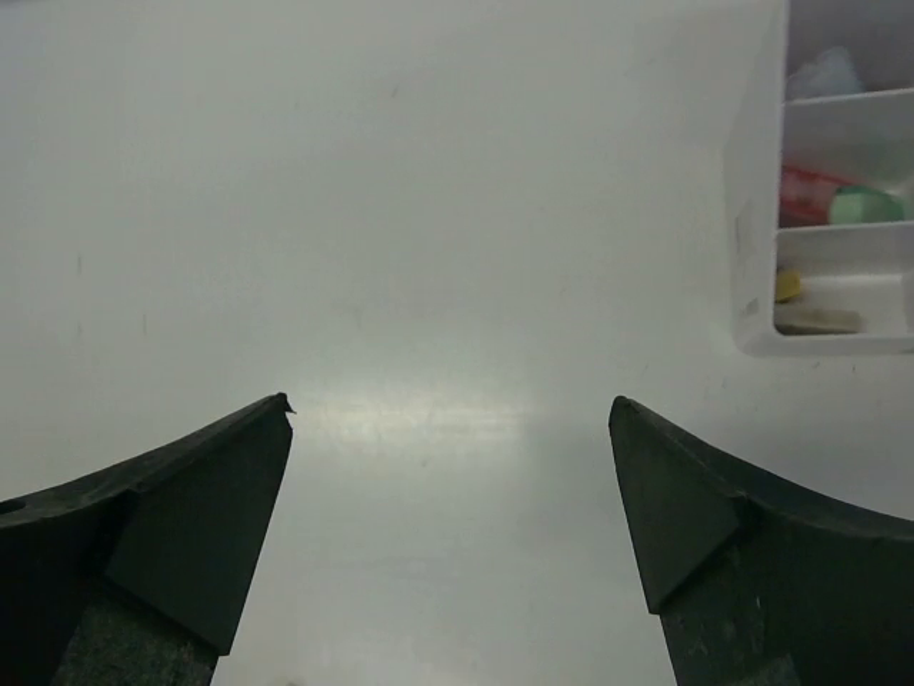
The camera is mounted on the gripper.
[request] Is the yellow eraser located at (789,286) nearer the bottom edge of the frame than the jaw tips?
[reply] No.
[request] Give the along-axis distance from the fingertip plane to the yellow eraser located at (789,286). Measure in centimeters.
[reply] Approx. 15.4 centimeters.
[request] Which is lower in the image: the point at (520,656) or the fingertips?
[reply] The point at (520,656).
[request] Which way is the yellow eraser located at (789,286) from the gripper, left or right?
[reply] Right.
